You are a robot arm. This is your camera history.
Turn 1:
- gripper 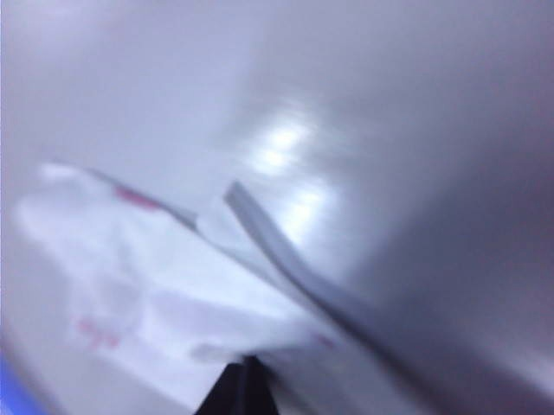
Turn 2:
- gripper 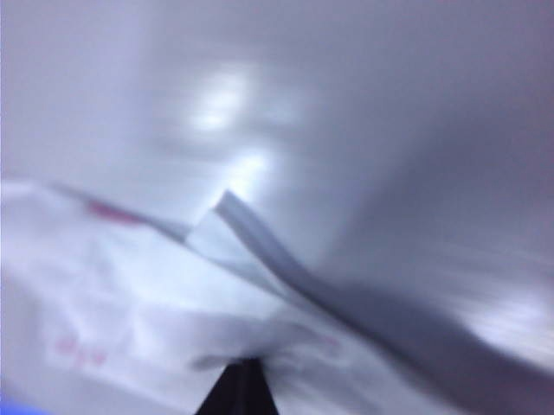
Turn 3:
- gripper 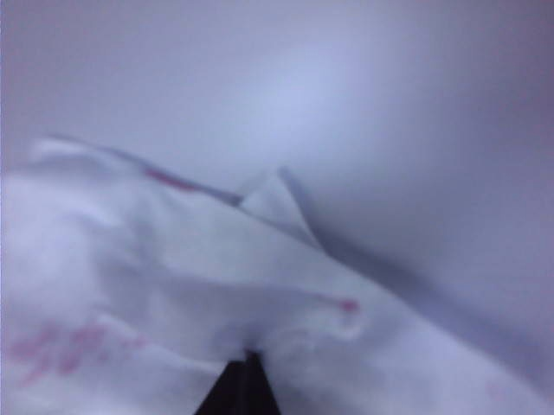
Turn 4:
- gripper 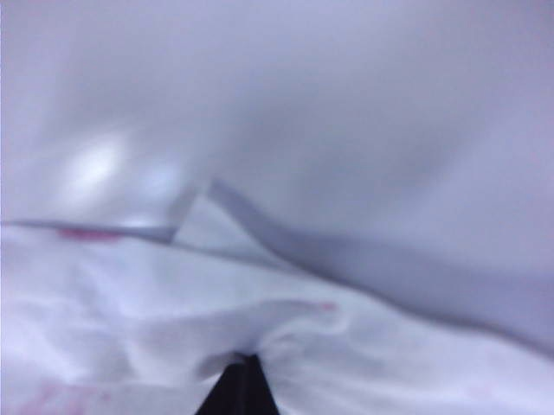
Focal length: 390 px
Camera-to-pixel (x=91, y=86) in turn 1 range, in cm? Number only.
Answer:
9.9
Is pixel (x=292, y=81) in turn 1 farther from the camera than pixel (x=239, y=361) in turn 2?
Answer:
no
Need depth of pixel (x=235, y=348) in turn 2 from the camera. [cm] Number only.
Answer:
11.0
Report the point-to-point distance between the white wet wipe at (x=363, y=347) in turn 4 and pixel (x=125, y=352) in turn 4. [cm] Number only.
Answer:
7.1
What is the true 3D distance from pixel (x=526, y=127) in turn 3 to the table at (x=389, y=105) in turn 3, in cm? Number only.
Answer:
2.9
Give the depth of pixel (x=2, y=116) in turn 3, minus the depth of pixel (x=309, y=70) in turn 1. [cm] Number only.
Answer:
2.3
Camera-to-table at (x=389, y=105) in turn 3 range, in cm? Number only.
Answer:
8.6
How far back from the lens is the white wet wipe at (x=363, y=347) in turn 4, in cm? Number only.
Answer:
11.1
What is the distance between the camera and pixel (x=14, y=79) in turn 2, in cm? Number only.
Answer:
9.1
